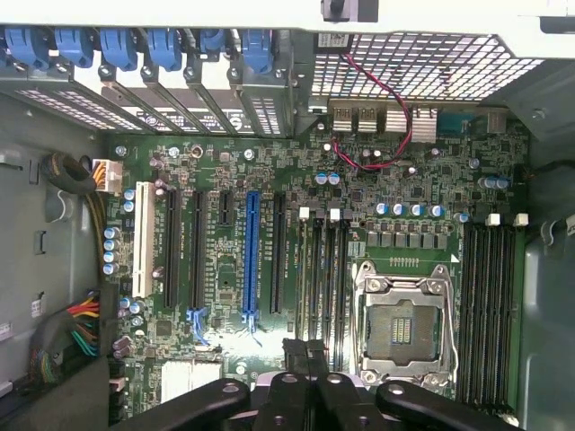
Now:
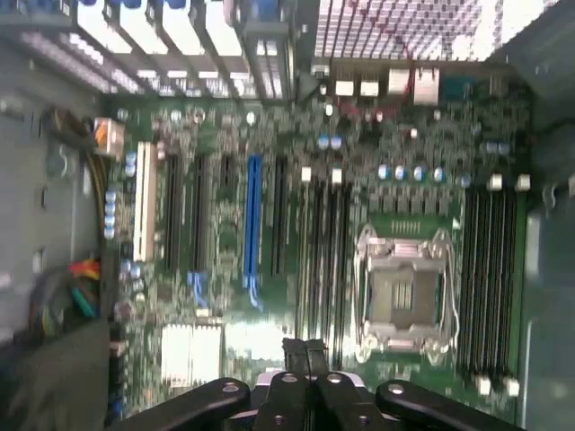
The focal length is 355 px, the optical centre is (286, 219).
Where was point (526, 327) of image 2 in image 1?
[525, 362]
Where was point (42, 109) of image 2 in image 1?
[40, 156]
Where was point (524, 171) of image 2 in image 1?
[522, 209]
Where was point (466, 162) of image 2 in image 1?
[465, 196]
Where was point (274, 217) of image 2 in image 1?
[273, 252]
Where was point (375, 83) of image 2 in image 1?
[373, 121]
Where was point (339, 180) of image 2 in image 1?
[337, 217]
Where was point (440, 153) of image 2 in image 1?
[438, 188]
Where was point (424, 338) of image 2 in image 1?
[423, 372]
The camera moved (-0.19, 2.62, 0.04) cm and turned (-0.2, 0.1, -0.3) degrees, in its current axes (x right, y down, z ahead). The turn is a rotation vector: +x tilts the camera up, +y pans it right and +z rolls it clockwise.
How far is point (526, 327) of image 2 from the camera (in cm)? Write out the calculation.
Match in image 1: (525, 362)
Lens distortion: small
Without the rotation = (525, 362) rotated by (0.2, -0.1, 0.3) degrees = (523, 362)
Parallax in y = 362 − 327 = 35 px
Pixels from centre = 362 − 219 = 143 px
Depth = (focal length × move down − pixels from centre × move ahead) ÷ parallax = (355 × 2.62 − 143 × 0.04) ÷ 35 = (930.1 − 5.72) ÷ 35 = 924.38 ÷ 35 = 26.4 cm
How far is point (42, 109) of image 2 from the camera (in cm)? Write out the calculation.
Match in image 1: (40, 156)
Lens distortion: small
Without the rotation = (40, 156) rotated by (0.2, -0.1, 0.3) degrees = (39, 153)
Parallax in y = 153 − 109 = 44 px
Pixels from centre = 153 − 219 = -66 px
Depth = (focal length × move down − pixels from centre × move ahead) ÷ parallax = (355 × 2.62 − (-66) × 0.04) ÷ 44 = (930.1 − (-2.64)) ÷ 44 = 932.74 ÷ 44 = 21.2 cm
